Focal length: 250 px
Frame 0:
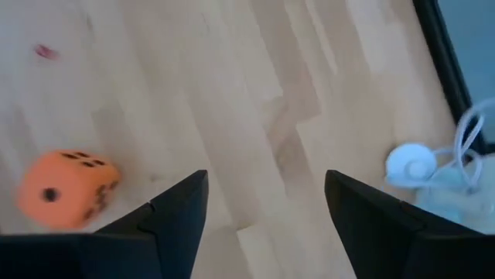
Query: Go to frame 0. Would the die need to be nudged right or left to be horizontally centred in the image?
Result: Right
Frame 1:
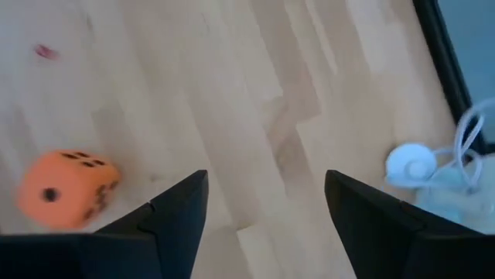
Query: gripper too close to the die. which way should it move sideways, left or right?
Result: Right
